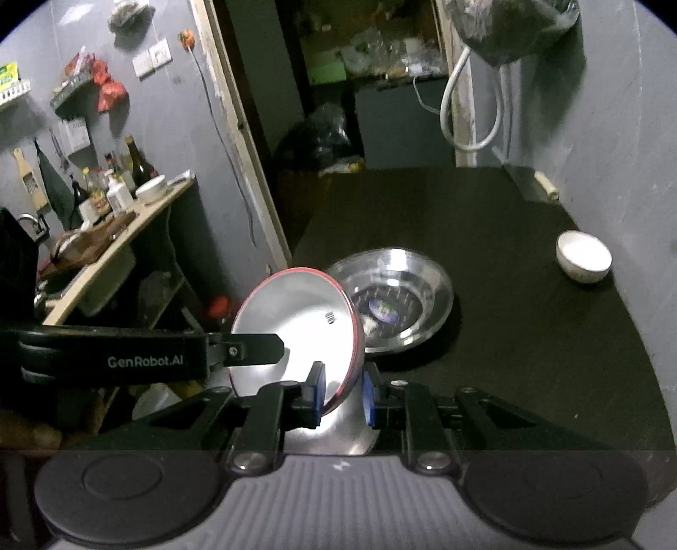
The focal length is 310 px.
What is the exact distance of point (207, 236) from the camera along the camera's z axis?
47.16 inches

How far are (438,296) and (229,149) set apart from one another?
93.1 centimetres

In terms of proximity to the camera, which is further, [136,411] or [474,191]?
[136,411]

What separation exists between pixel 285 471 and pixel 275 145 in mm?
2045

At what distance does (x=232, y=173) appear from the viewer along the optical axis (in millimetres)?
1001

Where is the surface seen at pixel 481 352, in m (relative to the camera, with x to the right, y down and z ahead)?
(0.139, 0.058, 0.296)

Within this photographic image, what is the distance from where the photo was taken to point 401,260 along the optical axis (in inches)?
15.11

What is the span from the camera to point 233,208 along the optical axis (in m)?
1.100

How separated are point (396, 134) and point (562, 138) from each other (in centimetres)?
86.6

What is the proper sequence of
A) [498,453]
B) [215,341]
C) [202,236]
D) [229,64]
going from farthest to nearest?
1. [202,236]
2. [229,64]
3. [215,341]
4. [498,453]

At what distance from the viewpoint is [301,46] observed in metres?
1.559

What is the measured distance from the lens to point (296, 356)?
0.583ft

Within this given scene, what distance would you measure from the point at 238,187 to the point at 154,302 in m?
0.563

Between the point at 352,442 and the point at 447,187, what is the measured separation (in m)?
0.511

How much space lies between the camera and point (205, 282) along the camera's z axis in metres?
1.375

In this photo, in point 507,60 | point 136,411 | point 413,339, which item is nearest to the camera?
point 413,339

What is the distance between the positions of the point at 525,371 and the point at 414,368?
11.4 centimetres

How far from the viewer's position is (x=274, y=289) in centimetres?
17.6

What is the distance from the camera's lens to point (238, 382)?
15.8 centimetres

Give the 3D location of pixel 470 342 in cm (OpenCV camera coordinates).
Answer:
(13.2, 4.9, 30.9)

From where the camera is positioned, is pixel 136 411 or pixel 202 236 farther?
pixel 202 236

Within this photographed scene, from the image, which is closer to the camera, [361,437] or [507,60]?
[361,437]

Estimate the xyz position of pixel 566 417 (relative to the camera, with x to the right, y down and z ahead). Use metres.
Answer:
(0.203, 0.112, 0.219)
